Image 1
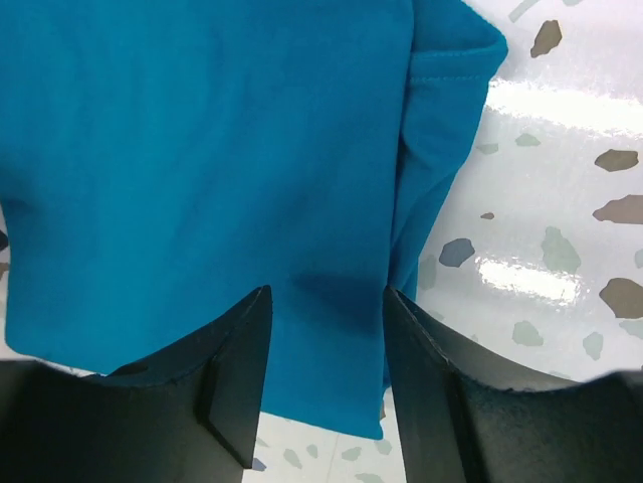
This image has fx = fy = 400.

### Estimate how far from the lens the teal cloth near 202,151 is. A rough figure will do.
17 centimetres

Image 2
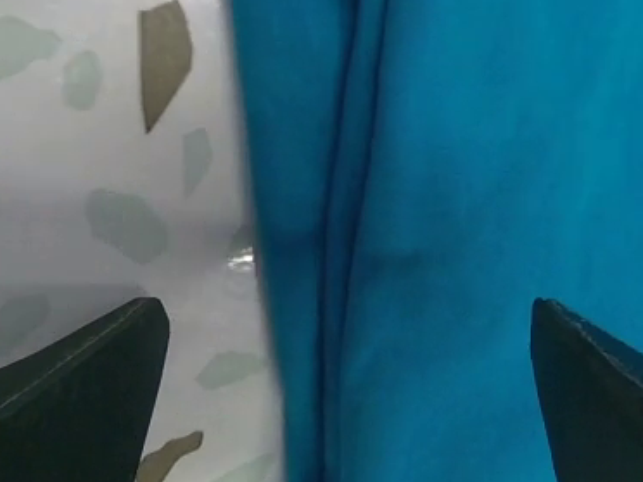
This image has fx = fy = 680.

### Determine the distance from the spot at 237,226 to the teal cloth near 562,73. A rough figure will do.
9 centimetres

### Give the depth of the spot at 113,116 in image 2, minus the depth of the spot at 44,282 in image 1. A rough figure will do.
-7 centimetres

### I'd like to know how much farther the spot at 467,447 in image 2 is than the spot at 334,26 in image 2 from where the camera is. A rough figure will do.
5 centimetres

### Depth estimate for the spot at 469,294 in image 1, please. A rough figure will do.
18 centimetres

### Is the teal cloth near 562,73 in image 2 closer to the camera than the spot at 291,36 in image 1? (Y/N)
N

